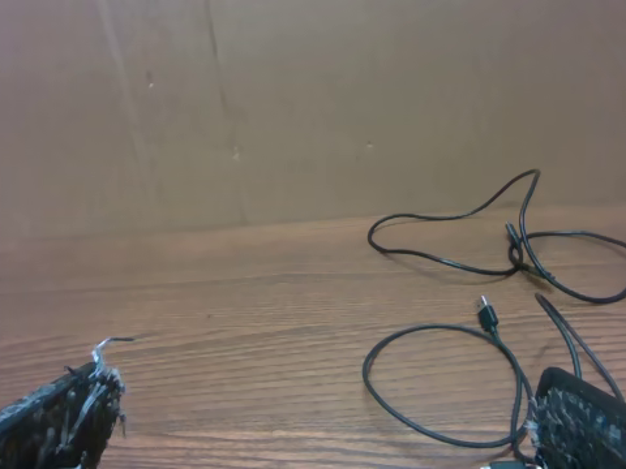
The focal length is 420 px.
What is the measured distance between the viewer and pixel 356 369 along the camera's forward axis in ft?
1.15

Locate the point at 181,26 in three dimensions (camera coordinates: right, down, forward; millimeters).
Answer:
(-168, -267, 548)

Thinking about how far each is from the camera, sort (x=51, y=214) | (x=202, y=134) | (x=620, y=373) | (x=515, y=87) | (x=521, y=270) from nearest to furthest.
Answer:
(x=620, y=373) → (x=521, y=270) → (x=515, y=87) → (x=202, y=134) → (x=51, y=214)

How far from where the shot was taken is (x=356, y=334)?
390mm

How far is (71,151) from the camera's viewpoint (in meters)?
0.64

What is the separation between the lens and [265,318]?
43.2 centimetres

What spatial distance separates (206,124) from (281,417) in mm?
424

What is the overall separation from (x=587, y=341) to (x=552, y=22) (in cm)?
38.6

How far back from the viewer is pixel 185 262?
1.859 ft

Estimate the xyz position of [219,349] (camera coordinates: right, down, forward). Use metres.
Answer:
(-0.086, 0.107, 0.396)

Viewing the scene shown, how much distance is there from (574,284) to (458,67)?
30.0 centimetres

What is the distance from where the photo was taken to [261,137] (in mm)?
599

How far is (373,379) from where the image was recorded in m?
0.34

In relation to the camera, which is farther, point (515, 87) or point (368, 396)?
point (515, 87)

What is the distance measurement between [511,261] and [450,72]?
25.3cm

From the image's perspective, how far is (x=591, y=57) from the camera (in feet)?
1.67

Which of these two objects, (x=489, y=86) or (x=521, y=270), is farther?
(x=489, y=86)

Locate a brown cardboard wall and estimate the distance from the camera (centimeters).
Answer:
(309,104), 57.2 centimeters
